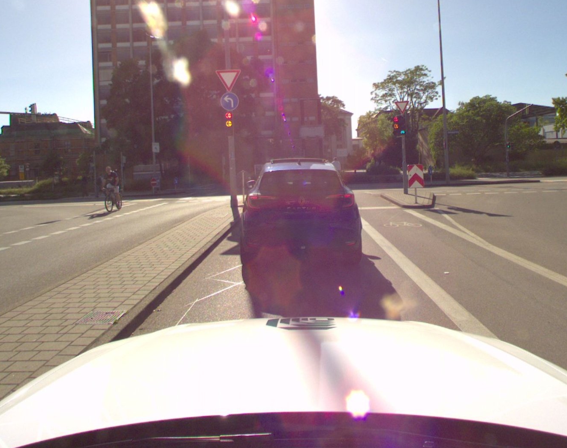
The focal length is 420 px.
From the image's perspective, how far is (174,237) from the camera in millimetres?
8393

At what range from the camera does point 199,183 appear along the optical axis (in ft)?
168

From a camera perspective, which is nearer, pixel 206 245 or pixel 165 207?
pixel 206 245

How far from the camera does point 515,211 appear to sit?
1169 centimetres

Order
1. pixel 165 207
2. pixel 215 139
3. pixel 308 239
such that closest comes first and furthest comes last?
1. pixel 308 239
2. pixel 165 207
3. pixel 215 139

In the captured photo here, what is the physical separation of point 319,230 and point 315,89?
75650mm

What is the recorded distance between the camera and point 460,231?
28.9 ft

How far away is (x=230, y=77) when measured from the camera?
13473 millimetres

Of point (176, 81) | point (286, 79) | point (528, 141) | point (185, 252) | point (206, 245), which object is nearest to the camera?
point (185, 252)

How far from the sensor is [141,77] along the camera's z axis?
48.4 m

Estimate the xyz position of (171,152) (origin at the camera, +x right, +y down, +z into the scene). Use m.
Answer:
(-13.93, -8.80, 51.40)

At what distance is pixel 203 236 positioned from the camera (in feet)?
27.3

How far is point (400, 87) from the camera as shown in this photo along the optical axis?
63.4 metres

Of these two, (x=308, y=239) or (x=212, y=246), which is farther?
(x=212, y=246)

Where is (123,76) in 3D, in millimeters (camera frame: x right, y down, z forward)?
(-19615, -17739, 49200)

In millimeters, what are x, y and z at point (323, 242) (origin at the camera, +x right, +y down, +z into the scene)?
(540, 228, 5790)

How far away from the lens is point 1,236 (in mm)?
11240

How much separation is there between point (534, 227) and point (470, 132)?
130 feet

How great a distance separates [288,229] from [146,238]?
3.63 metres

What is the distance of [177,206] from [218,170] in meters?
46.2

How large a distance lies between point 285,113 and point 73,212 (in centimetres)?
6412

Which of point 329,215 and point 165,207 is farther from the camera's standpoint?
point 165,207

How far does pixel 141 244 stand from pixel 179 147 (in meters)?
45.9
